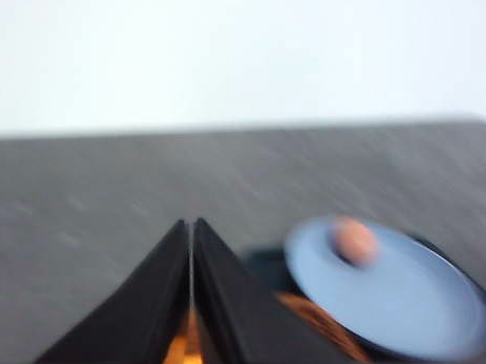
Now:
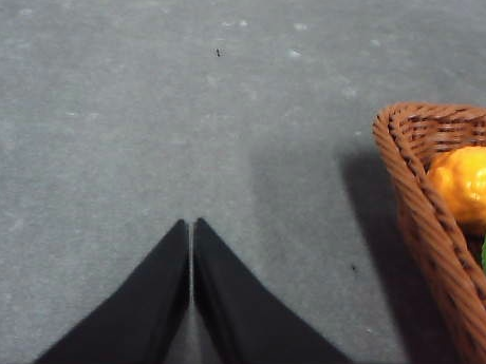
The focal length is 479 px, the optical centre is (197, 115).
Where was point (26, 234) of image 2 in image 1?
out of view
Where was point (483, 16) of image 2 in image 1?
[218, 152]
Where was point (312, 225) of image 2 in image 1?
out of view
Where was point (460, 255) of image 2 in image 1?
out of view
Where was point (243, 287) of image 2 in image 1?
on the gripper
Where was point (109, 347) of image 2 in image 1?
on the gripper
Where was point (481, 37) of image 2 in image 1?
[214, 177]
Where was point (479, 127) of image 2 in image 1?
hidden
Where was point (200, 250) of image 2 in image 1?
on the gripper
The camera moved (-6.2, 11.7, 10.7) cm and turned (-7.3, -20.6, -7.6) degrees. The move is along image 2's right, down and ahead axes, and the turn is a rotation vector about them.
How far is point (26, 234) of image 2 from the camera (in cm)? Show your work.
In image 1: out of view, so can't triangulate
Depth ≈ 27.1 cm
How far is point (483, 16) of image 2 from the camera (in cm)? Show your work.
In image 1: (218, 152)
Lens distortion: small
Without the rotation = (218, 152) rotated by (7.3, 20.6, 7.6) degrees = (399, 106)
Parallax in y = 106 - 16 = 90 px
Pixels from centre = 106 - 115 = -9 px
Depth = (focal length · move down - pixels from centre · move ahead) / parallax = (479 · 11.7 - (-9) · 10.7) / 90 = (5604.3 - (-96.3)) / 90 = 5700.6 / 90 = 63.3 cm
